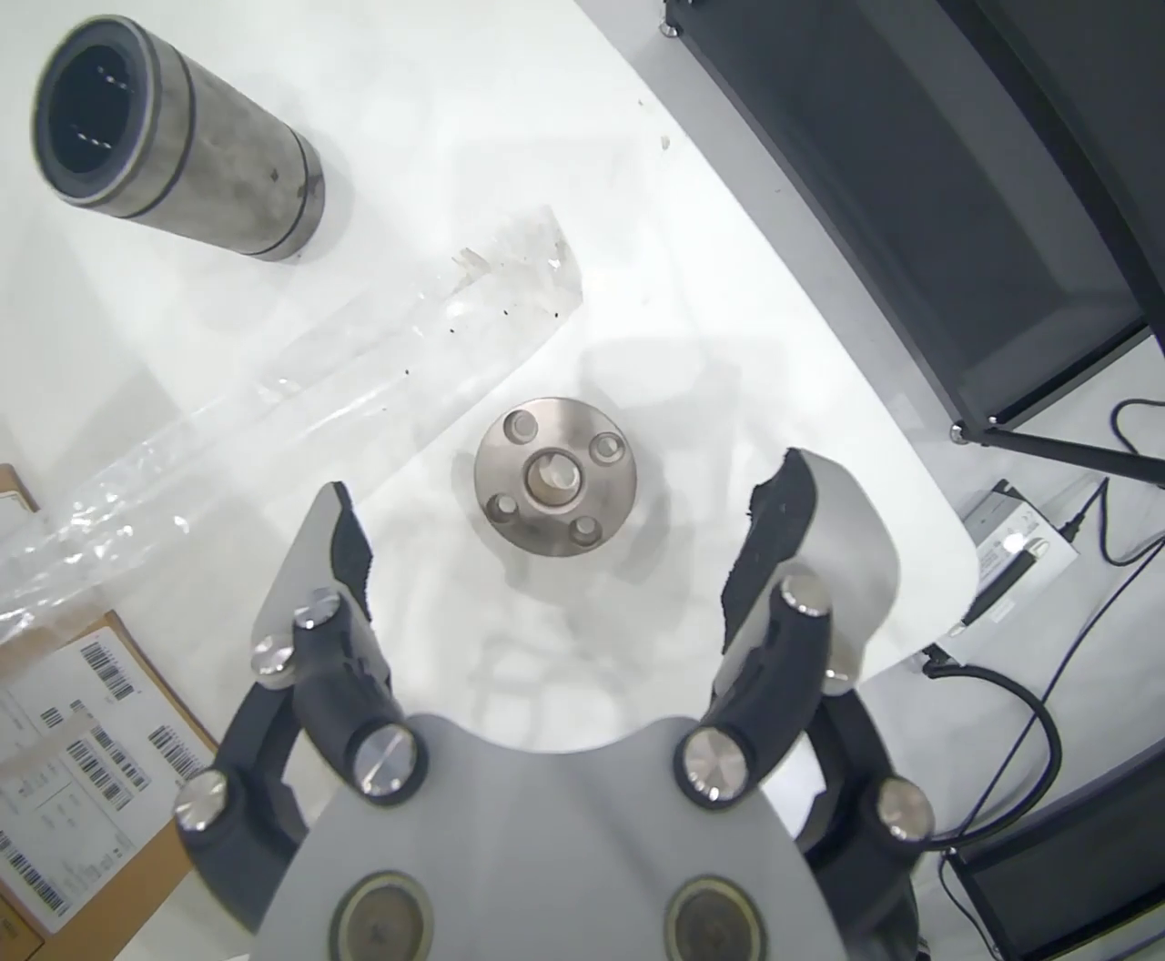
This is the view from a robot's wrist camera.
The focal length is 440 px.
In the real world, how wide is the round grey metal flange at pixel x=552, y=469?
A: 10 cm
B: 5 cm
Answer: B
